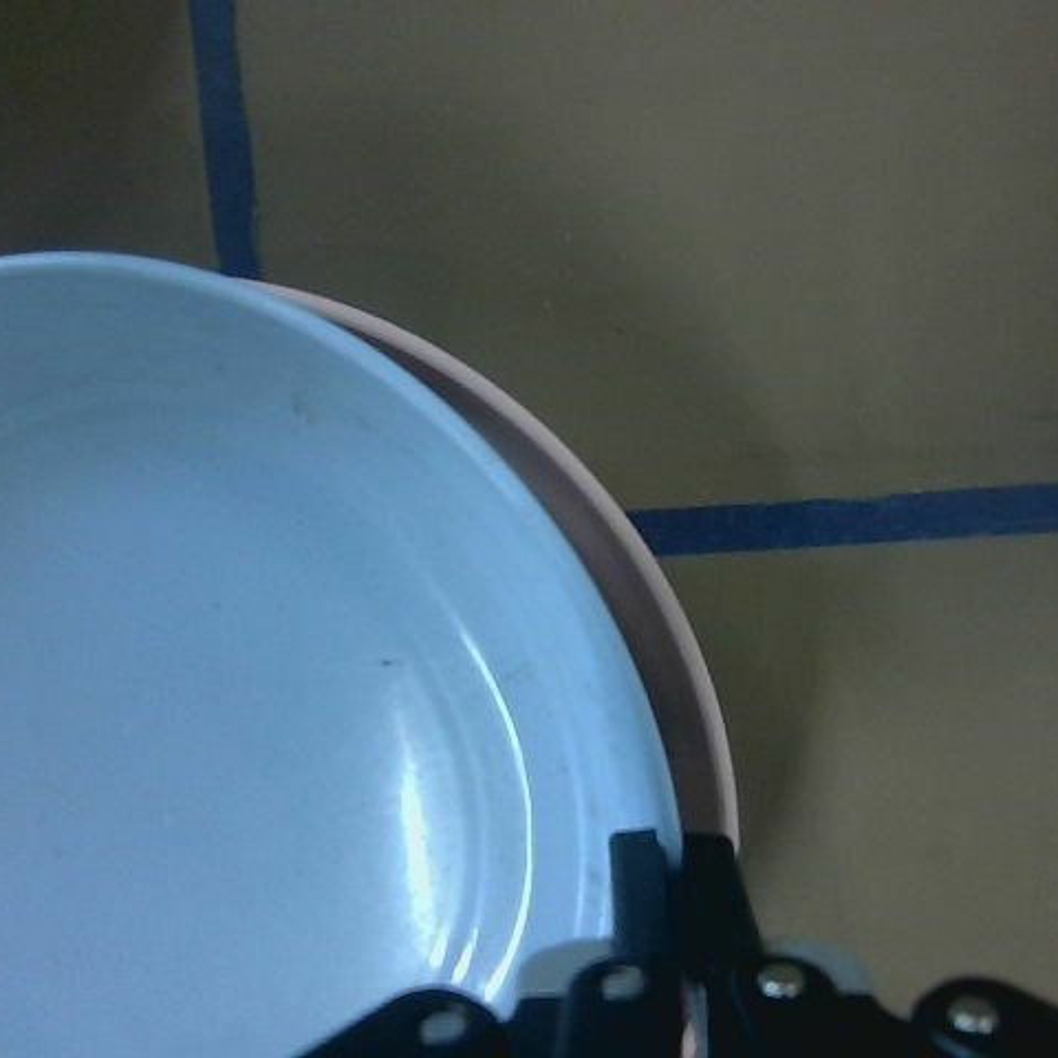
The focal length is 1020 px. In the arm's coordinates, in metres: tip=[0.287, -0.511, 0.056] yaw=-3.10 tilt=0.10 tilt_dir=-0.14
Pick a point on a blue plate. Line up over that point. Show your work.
Blue plate: at (270, 726)
Spot straight below the gripper: (681, 783)
Error right in the image: about -0.077 m
Error up in the image: about 0.019 m
Image right, in the arm's axes = (cos(yaw), sin(yaw)) = (cos(-3.10), sin(-3.10)) = (-0.999, -0.042)
Image up, in the arm's axes = (-sin(yaw), cos(yaw)) = (0.042, -0.999)
Move = error right * image right + error up * image up = -0.077 * (-0.999, -0.042) + 0.019 * (0.042, -0.999) = (0.078, -0.016) m
New position = tip + move = (0.287, -0.511) + (0.078, -0.016) = (0.365, -0.527) m
Length of the move = sqrt(0.078^2 + (-0.016)^2) = 0.080 m
Lined up before the move (within 0.02 m)? 0.080 >= 0.02, so no
